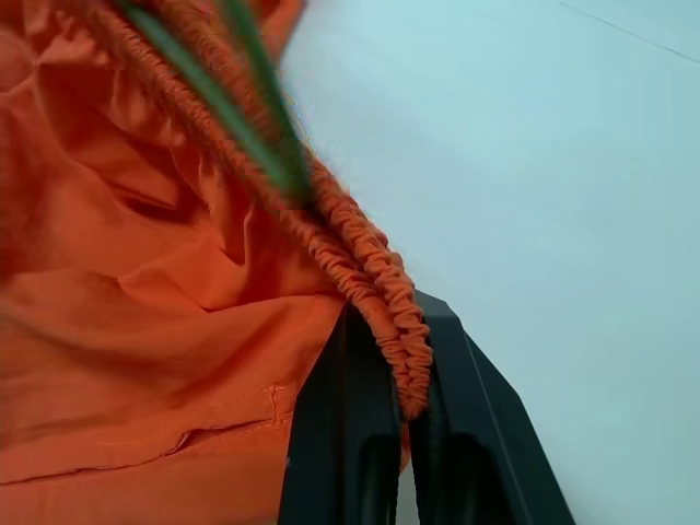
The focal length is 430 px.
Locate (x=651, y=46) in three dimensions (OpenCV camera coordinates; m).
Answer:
(0.200, -0.142, 0.278)

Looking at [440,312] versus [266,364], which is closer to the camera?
[440,312]

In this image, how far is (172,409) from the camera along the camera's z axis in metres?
0.11

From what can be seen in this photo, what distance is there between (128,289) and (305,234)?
7.3 centimetres

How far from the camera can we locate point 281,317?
105 mm

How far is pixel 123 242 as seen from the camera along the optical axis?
0.13 meters

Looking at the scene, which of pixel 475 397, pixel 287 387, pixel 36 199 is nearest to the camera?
pixel 475 397

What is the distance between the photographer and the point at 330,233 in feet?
0.25

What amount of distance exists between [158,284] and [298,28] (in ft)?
0.60

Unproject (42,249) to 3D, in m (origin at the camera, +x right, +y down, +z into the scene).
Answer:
(-0.098, -0.004, 0.137)

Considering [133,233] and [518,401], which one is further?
[133,233]

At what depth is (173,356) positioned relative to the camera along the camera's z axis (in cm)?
10.7

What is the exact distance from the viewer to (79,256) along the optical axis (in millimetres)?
134

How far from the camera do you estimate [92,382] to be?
0.12 metres

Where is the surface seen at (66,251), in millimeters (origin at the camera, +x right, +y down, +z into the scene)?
(-89, -4, 135)

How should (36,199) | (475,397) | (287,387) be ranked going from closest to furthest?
1. (475,397)
2. (287,387)
3. (36,199)

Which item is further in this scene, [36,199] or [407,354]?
[36,199]

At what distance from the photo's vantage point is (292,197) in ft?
0.25

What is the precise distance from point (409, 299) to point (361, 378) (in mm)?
15

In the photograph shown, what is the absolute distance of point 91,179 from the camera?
0.458 feet

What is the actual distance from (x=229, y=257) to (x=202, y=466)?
53 millimetres

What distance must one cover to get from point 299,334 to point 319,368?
3.8cm
